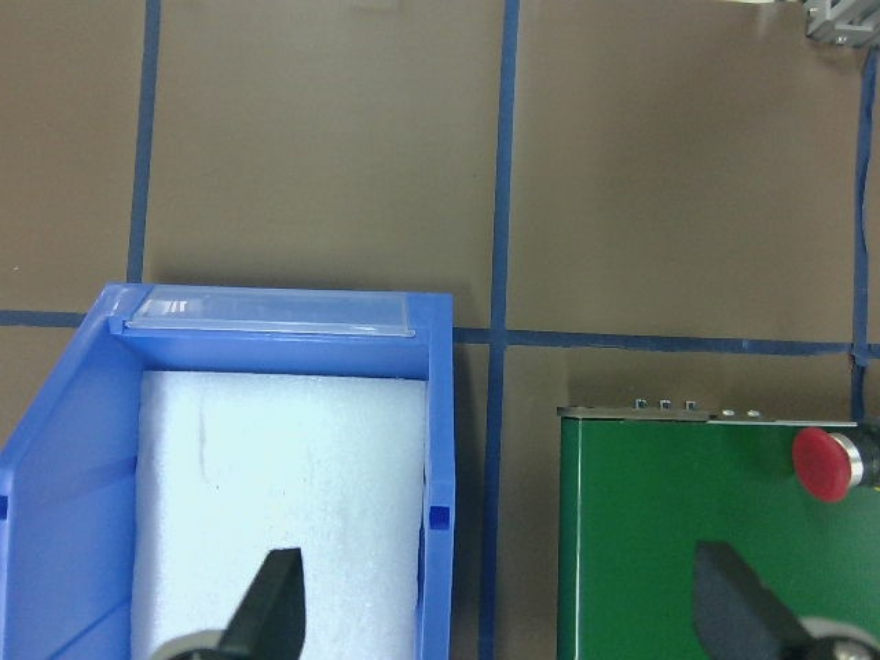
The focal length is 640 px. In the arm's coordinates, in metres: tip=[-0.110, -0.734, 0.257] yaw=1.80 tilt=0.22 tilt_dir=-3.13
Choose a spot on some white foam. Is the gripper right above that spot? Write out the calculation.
White foam: pixel (257, 464)
Where the gripper would land: (462, 489)
Error right in the picture ≈ -0.116 m
Error up in the picture ≈ 0.003 m
Picture right, in the arm's axes = (cos(yaw), sin(yaw)) = (cos(1.80), sin(1.80)) = (-0.227, 0.974)
Picture up, in the arm's axes = (-sin(yaw), cos(yaw)) = (-0.974, -0.227)
Move = error right × picture right + error up × picture up = -0.116 × (-0.227, 0.974) + 0.003 × (-0.974, -0.227) = (0.023, -0.114) m
New position = tip + move = (-0.110, -0.734) + (0.023, -0.114) = (-0.087, -0.848) m
Distance to move = √(0.023² + (-0.114)²) = 0.116 m
Lined up (within 0.02 m)? 0.116 ≥ 0.02, so no
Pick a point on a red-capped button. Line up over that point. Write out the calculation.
Red-capped button: pixel (822, 466)
Where the gripper would land: (462, 489)
Error right in the picture ≈ 0.201 m
Error up in the picture ≈ -0.002 m
Picture right, in the arm's axes = (cos(yaw), sin(yaw)) = (cos(1.80), sin(1.80)) = (-0.227, 0.974)
Picture up, in the arm's axes = (-sin(yaw), cos(yaw)) = (-0.974, -0.227)
Move = error right × picture right + error up × picture up = 0.201 × (-0.227, 0.974) + (-0.002) × (-0.974, -0.227) = (-0.044, 0.196) m
New position = tip + move = (-0.110, -0.734) + (-0.044, 0.196) = (-0.154, -0.538) m
Distance to move = √((-0.044)² + 0.196²) = 0.201 m
Already lined up (within 0.02 m)? 0.201 ≥ 0.02, so no
